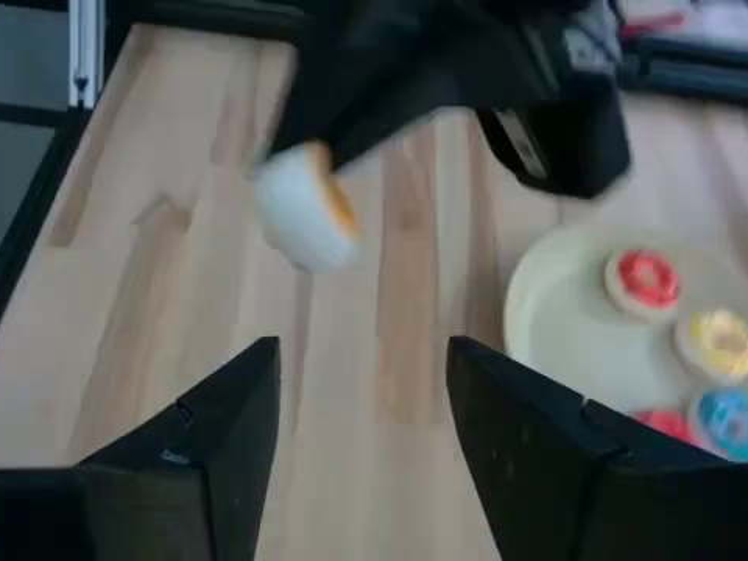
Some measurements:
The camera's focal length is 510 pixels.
Measure the sideways offset of the yellow mini donut at x=714, y=335 from the jaws.
Answer: right: 24.8 centimeters
How far in front of the tool tip does the cream plate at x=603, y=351 sit along the tool axis, ignoring sideways offset?
Answer: 20.5 centimeters
Where along the depth axis is the yellow mini donut at x=714, y=335, counting from the camera?
Answer: 33.6 centimeters
